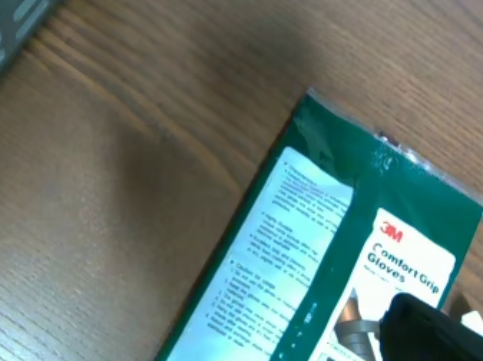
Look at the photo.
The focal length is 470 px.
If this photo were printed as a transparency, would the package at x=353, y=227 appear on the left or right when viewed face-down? left
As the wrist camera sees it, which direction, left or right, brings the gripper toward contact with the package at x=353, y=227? right
